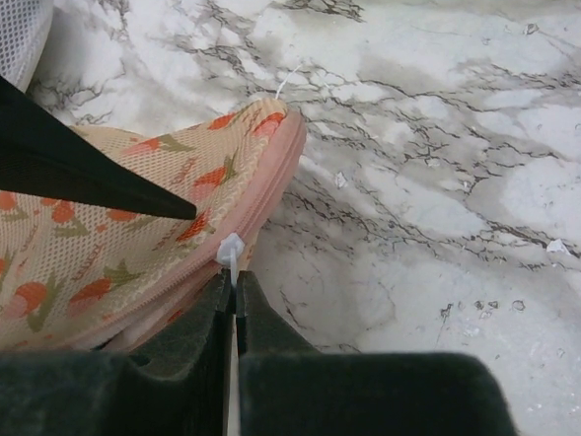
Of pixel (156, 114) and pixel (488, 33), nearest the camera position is pixel (488, 33).
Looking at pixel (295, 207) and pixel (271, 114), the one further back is pixel (295, 207).
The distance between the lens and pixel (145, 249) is 16 centimeters.
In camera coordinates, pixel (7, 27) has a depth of 31 centimeters.
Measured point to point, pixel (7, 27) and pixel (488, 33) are 34 centimeters apart.
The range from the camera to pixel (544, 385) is 22 centimeters.
